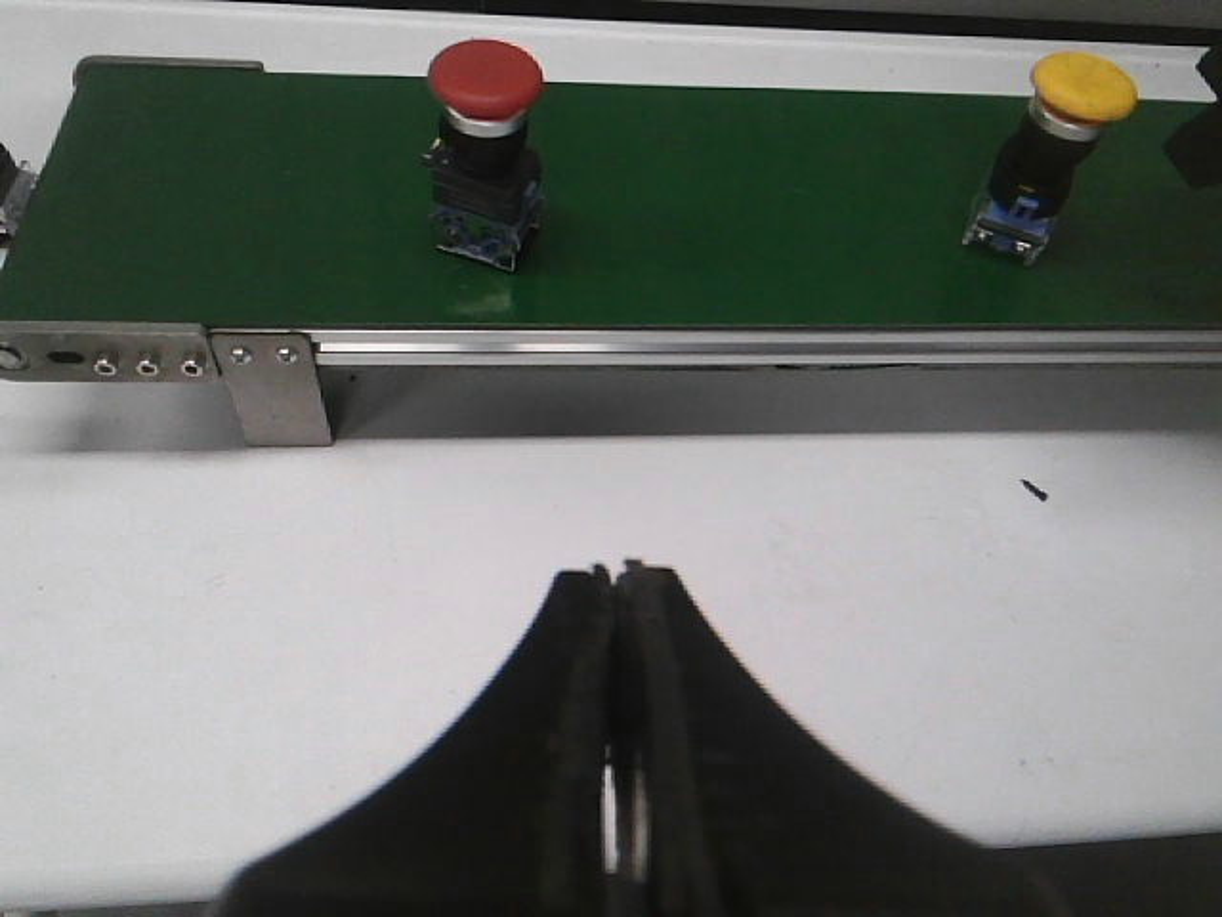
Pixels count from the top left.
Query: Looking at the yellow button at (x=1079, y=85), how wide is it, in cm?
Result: 3.5 centimeters
